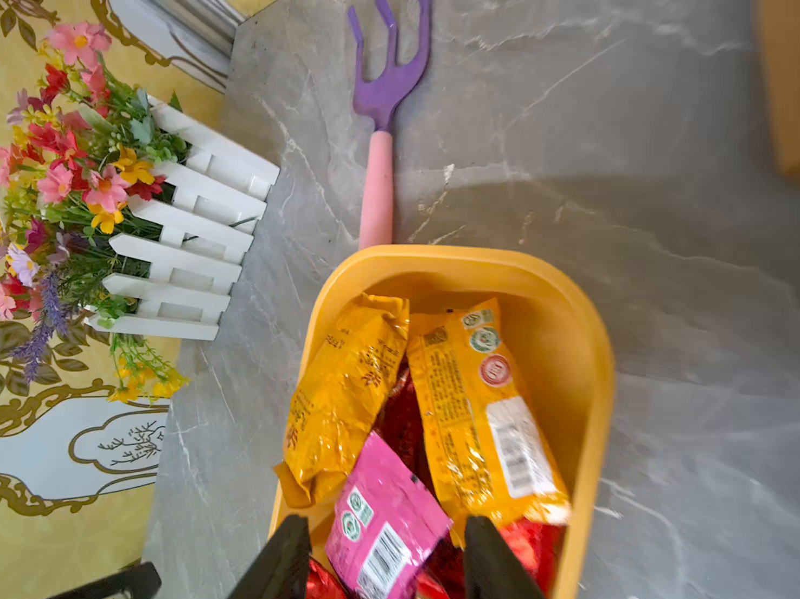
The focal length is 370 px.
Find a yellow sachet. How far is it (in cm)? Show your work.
Location: (493, 468)
Edge pixels: (424, 438), (527, 407)
Apparent size = √((527 - 424)² + (438 - 407)²) = 108 px
Real size ≈ 4.8 cm
Depth = focal length · real size / apparent size = 370 · 4.8 / 108 = 16.4 cm
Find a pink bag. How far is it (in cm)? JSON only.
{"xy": [391, 524], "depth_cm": 17.0}
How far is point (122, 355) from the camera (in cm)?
38.1
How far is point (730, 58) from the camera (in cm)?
16.7
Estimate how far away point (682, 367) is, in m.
0.17
